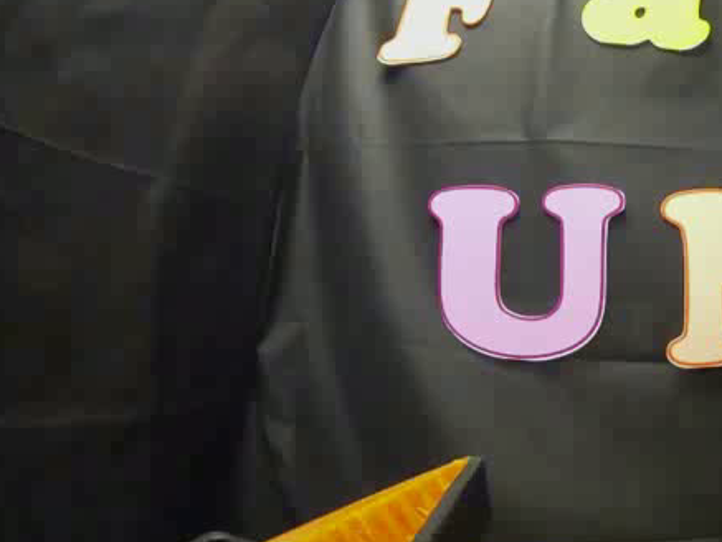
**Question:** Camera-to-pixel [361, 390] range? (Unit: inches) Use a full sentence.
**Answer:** In camera coordinates, pixel [361, 390] has a depth of 34.1 inches.

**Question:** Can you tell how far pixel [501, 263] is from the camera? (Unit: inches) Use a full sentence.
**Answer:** Pixel [501, 263] lies at roughly 29.6 inches from the camera.

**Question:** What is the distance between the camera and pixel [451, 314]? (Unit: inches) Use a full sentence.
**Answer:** The camera sees pixel [451, 314] at a depth of 30.9 inches.

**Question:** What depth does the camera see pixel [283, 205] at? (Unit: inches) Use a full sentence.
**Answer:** Pixel [283, 205] sits 38.6 inches from the camera.

